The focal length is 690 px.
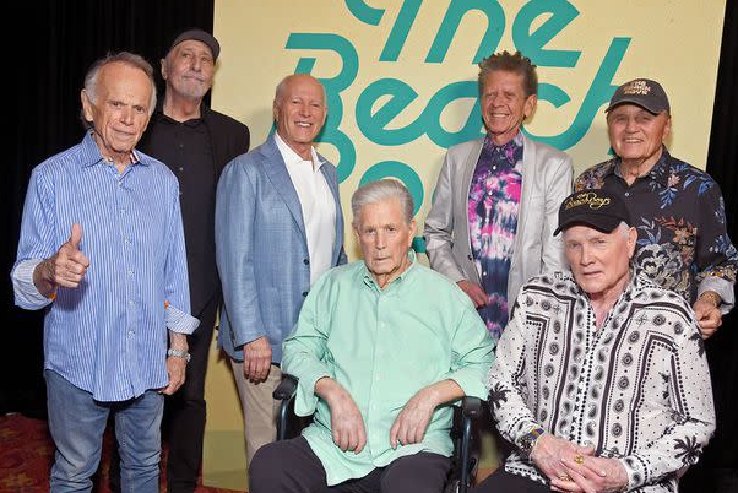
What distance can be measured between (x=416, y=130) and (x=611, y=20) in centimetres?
104

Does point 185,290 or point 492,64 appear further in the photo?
point 492,64

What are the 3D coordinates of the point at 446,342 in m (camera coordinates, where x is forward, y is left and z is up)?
(2.54, -0.29, -0.35)

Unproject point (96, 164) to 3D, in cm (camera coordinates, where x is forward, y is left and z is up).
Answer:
(227, 90, 27)

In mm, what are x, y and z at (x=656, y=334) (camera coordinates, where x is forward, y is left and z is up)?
(2144, -893, -272)

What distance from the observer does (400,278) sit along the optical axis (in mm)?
2566

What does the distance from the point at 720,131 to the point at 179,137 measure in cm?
255

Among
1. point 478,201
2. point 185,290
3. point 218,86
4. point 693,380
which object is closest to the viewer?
point 693,380

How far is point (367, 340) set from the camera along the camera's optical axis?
2536 millimetres

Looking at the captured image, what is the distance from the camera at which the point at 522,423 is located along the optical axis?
2221 millimetres

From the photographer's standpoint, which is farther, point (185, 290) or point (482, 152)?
point (482, 152)

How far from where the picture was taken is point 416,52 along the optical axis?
3.44 m

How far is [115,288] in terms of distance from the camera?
7.46 ft

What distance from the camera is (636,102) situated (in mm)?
2702

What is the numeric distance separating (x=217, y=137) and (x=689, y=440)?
2.31m

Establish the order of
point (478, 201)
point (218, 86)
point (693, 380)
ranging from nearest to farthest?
1. point (693, 380)
2. point (478, 201)
3. point (218, 86)

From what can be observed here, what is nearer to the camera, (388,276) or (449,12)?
(388,276)

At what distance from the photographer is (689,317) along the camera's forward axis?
2.16 m

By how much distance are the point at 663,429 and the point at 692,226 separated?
0.95 meters

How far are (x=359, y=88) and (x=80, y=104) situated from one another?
1.91 metres

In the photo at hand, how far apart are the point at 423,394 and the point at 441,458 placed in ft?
0.76

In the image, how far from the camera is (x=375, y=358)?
8.19ft

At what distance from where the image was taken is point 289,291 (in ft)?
9.61
